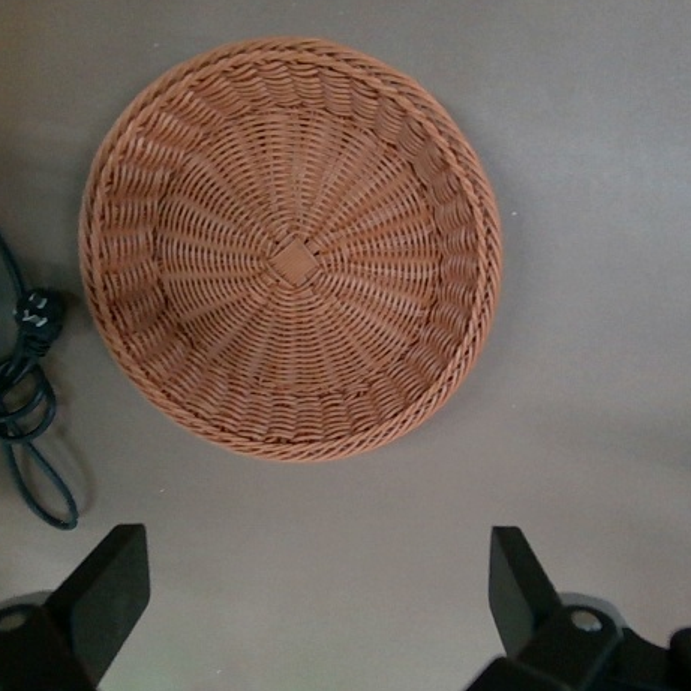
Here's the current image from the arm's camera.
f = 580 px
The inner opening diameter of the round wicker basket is 27.3 centimeters.
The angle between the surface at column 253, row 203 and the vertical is 87°.
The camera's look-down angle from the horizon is 72°.
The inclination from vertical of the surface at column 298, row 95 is 35°.
